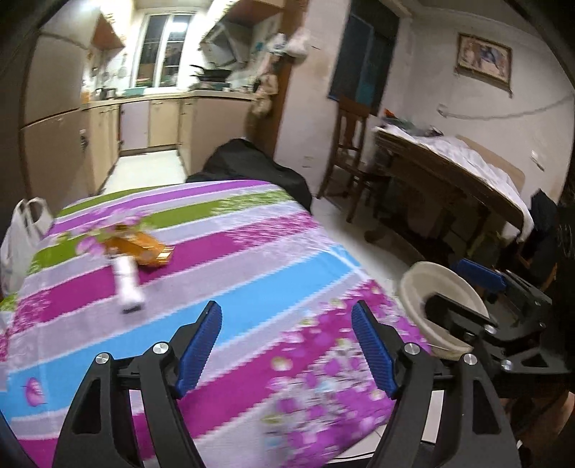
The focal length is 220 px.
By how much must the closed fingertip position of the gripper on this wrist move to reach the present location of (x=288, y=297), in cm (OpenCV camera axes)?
(0.1, 2.8, 14.1)

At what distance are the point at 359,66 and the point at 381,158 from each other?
113.4 cm

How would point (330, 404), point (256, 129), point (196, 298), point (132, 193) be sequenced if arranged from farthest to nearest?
point (256, 129) > point (132, 193) > point (196, 298) > point (330, 404)

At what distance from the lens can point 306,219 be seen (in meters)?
0.446

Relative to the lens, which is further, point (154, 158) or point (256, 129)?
point (154, 158)

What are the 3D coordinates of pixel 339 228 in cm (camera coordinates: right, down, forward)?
(37.9, -13.3, 155.7)

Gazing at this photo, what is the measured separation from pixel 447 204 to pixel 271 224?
35.20 inches

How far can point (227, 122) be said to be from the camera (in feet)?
4.689

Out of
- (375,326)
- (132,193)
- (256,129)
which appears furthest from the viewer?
(256,129)

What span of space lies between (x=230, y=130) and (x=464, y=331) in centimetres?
176.2

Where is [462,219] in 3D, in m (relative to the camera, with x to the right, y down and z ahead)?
(1.475, -0.231, 1.414)

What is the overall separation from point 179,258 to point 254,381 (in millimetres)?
193

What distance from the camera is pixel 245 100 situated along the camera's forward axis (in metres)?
1.372

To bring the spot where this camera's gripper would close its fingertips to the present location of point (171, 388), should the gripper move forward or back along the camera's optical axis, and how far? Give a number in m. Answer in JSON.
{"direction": "back", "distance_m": 0.076}

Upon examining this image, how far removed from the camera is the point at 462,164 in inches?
33.05

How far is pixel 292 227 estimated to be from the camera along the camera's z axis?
40.8 centimetres

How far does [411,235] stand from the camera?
1.259 meters

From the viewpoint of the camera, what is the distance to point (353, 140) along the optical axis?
5.802 ft

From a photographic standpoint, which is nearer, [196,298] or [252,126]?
[196,298]

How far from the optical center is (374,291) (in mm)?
309

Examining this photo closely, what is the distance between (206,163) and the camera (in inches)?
55.21

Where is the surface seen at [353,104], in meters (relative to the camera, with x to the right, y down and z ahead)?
(0.547, -1.178, 1.498)

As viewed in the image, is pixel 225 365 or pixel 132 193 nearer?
pixel 225 365

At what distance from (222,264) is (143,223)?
0.176m

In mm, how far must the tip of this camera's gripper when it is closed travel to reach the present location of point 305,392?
114

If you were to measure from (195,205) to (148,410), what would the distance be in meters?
0.413

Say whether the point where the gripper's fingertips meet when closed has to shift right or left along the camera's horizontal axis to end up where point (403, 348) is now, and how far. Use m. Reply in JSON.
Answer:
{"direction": "right", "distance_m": 0.044}
